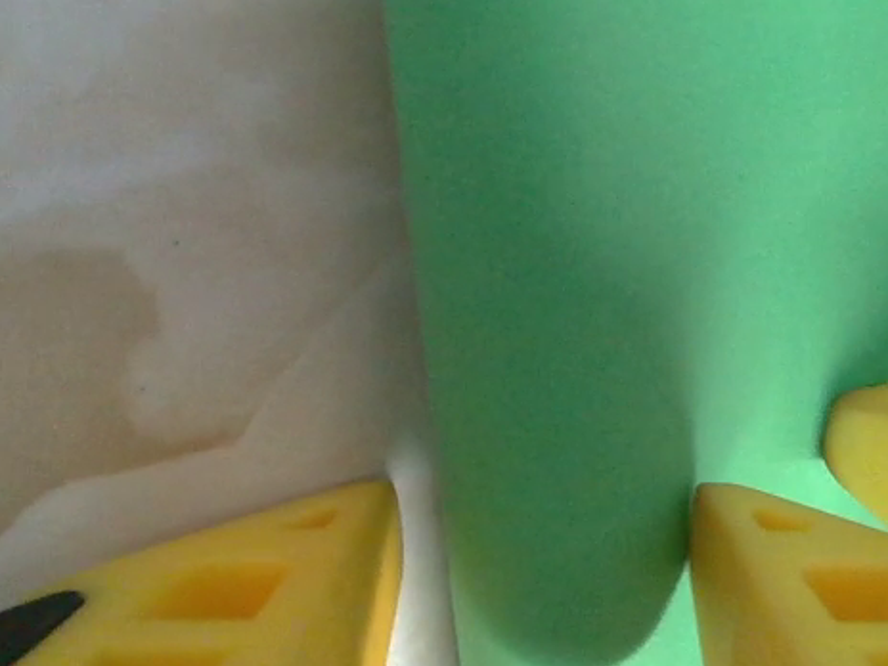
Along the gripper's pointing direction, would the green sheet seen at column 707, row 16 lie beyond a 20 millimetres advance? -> No
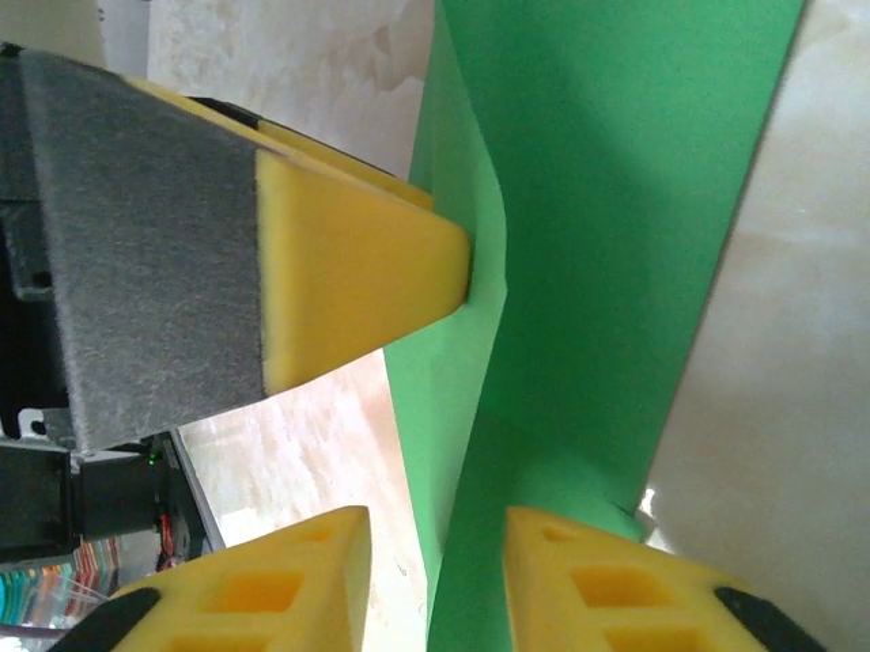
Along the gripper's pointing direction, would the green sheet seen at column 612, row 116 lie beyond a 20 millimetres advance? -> Yes
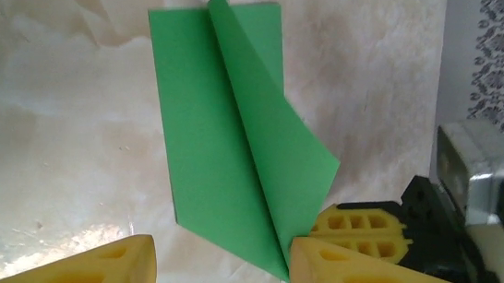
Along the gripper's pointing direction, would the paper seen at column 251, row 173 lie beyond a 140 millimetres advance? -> No
